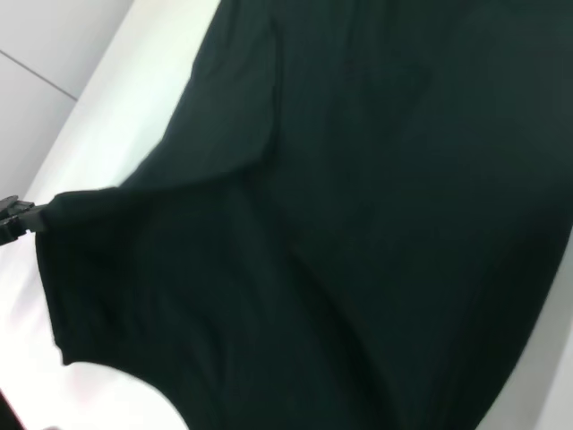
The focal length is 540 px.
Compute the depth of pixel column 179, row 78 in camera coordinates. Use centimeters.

60.0 cm

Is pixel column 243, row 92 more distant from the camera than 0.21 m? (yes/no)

Yes

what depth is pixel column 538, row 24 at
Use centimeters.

28.7 cm

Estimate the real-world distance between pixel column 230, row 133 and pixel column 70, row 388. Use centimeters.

24.4 cm

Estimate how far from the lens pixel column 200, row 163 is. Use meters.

0.460 m

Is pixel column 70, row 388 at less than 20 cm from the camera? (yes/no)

No

